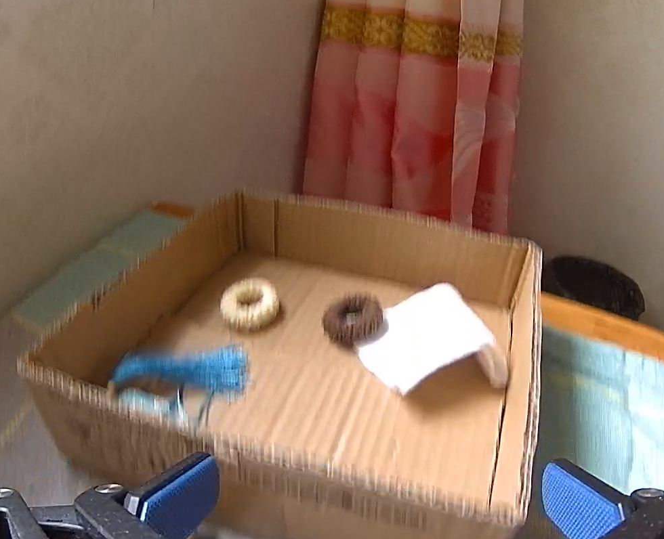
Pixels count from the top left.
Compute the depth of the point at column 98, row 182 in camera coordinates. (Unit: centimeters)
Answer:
The depth is 48.2 centimeters.
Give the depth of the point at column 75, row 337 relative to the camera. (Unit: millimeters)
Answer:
Maybe 268 millimeters.
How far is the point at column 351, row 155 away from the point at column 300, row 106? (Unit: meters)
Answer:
About 0.125 meters, straight-line.
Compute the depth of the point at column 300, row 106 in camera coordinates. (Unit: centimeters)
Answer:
The point at column 300, row 106 sits about 84.7 centimeters away.
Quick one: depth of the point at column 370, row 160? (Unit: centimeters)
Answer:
Its depth is about 84.5 centimeters.
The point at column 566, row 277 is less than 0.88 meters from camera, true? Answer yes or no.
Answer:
no
